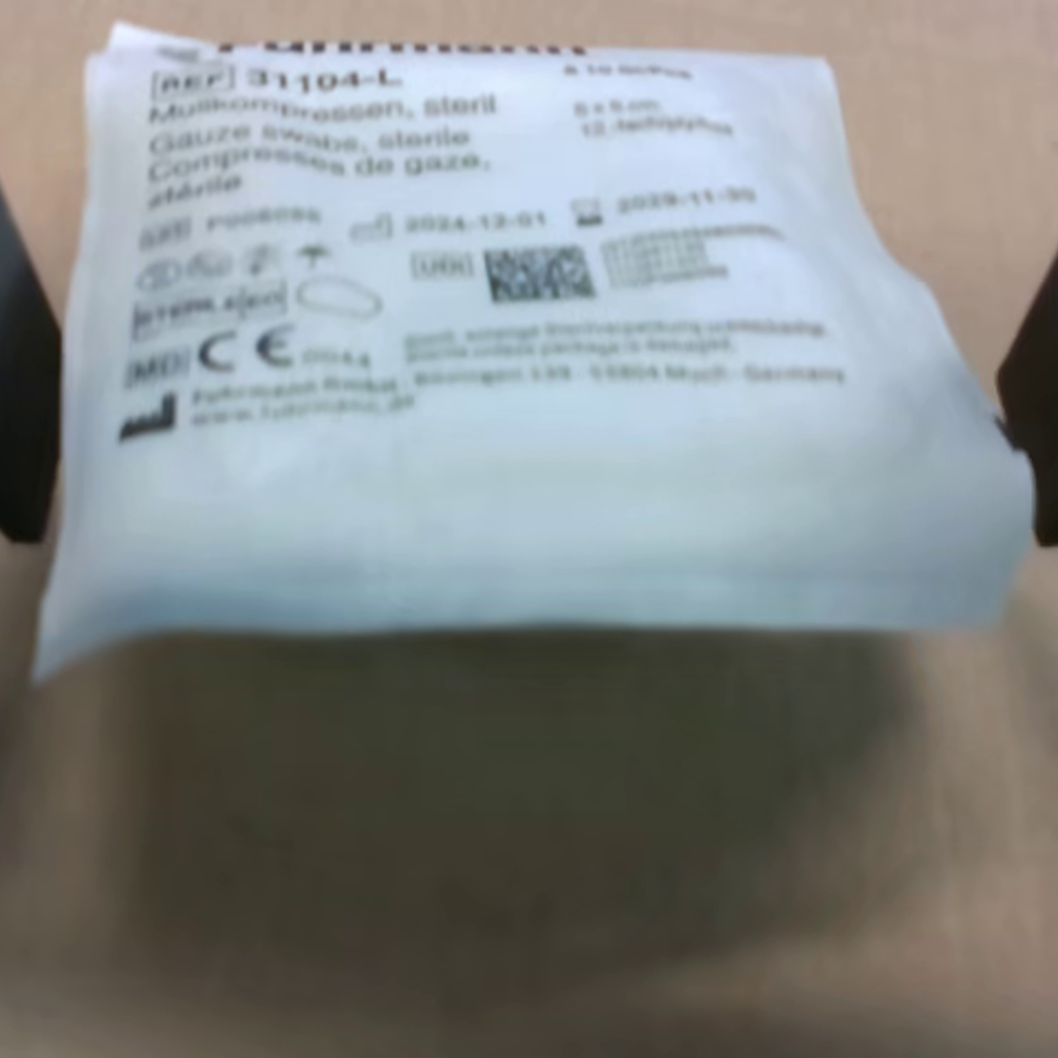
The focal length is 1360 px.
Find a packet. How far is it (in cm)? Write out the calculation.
Location: (457, 336)
Edge pixels: (67, 351), (981, 392)
Span in the image = √((981 - 67)² + (392 - 351)²) = 915 px
Physical span ≈ 7.0 cm
Distance from the camera = focal length × physical span / span in the image = 1360 × 7.0 / 915 = 10.4 cm
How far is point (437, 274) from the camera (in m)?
0.108
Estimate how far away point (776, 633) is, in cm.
12.5
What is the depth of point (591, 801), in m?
0.112
